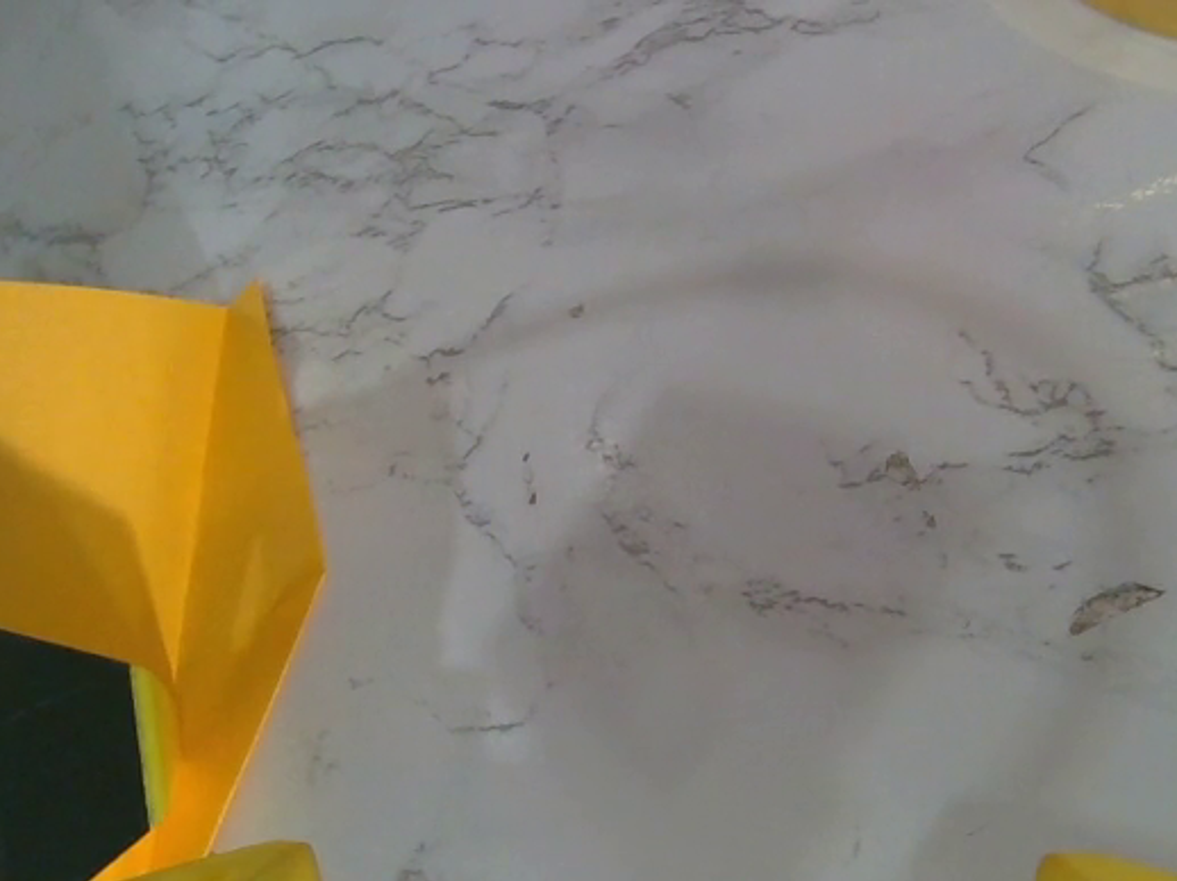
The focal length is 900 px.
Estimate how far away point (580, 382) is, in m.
0.198
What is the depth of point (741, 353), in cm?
18.3
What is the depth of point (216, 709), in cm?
22.0
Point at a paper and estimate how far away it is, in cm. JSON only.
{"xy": [130, 500], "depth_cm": 23.0}
